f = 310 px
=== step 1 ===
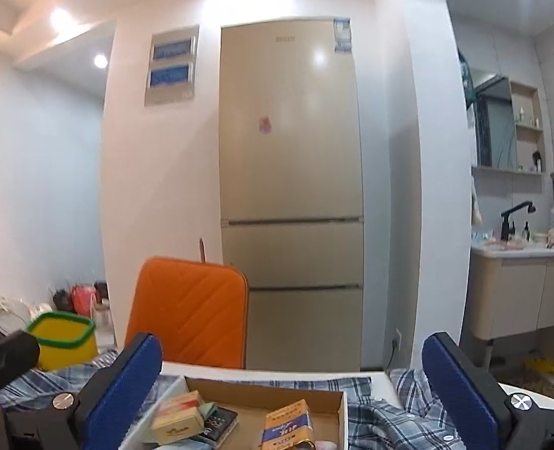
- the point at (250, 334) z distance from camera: 114.7cm
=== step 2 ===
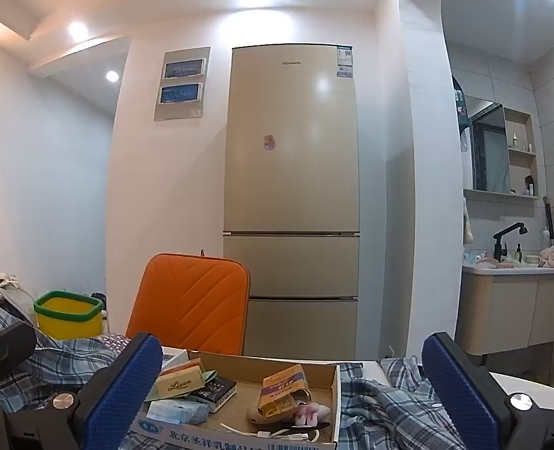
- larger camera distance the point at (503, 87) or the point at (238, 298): the point at (503, 87)
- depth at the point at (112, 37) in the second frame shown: 185.7cm
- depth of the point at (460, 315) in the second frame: 128.0cm
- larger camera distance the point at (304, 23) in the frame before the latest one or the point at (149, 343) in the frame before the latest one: the point at (304, 23) in the frame before the latest one
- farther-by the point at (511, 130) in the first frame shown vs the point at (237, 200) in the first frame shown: 30.2cm
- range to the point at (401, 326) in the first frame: 133.6cm
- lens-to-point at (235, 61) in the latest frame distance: 120.4cm
